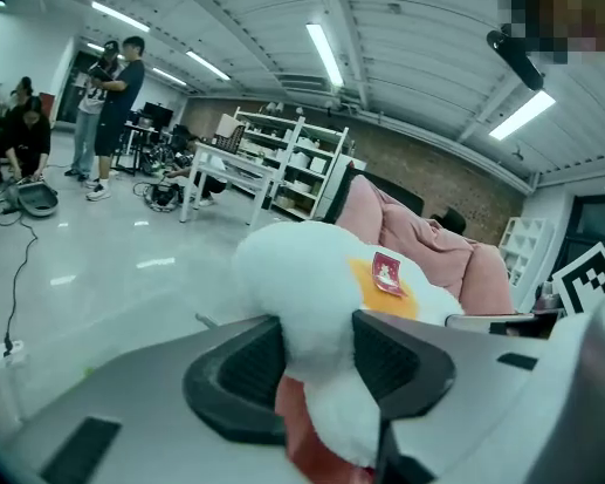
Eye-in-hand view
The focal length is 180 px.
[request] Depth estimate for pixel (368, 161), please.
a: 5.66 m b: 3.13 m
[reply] b
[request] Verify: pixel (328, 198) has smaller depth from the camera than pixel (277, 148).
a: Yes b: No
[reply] a
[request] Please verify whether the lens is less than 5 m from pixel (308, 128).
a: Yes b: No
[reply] a
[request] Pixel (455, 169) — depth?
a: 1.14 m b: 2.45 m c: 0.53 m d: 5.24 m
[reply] b
